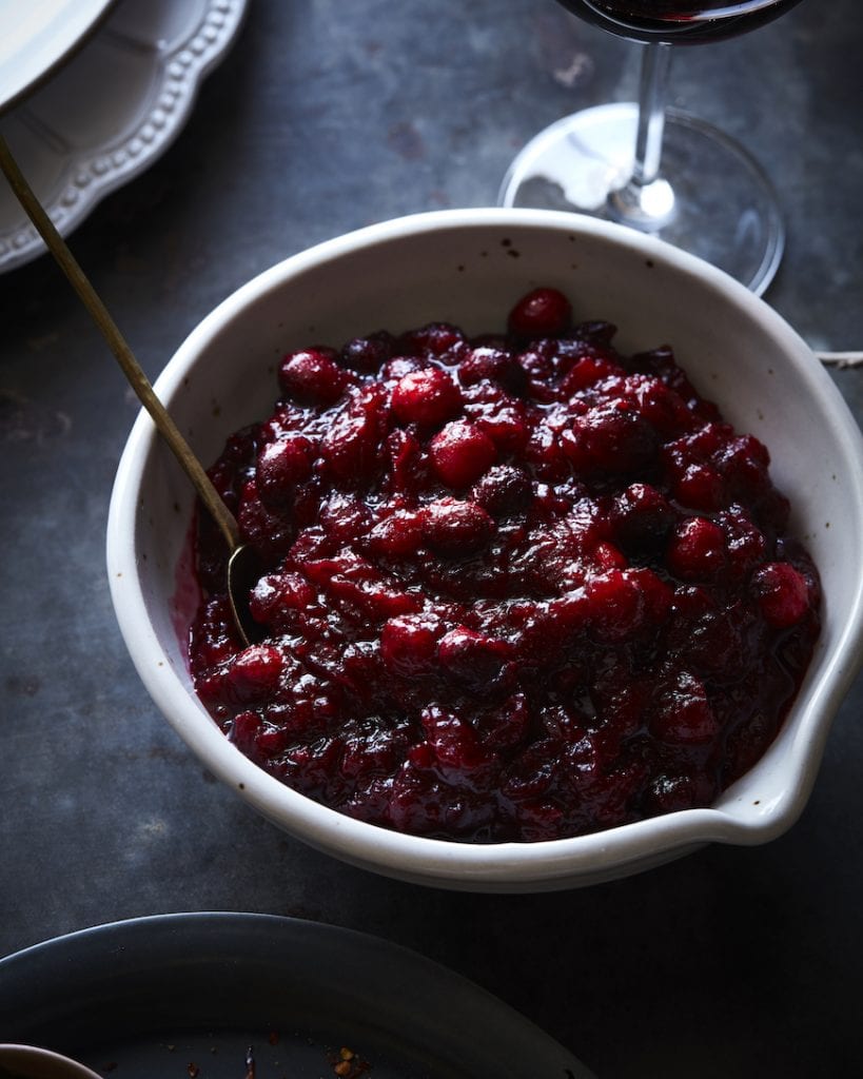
Between the wine glass base located at x=678, y=202 and the point at x=187, y=619, which is further from where the shot was taken?
wine glass base located at x=678, y=202
How far from the wine glass base located at x=678, y=202 is the wine glass stem located at x=647, y=154 in centimeters?
3.1
Looking at this photo, what's the depth of the wine glass stem located at x=647, y=154 in centimeters?
48.7
How far is the point at x=187, y=619 to the point at x=312, y=0 in centimeters?
20.6
Tell me how far into the scene the point at x=524, y=189 sits, measured from the camera. (in centimeters)
51.5
How far back from the lens is the point at x=312, y=0 in centimeters?
53.9
Based on this photo, what's the distance between the point at x=524, y=189 and the point at x=559, y=125 in centimeters?
2.2
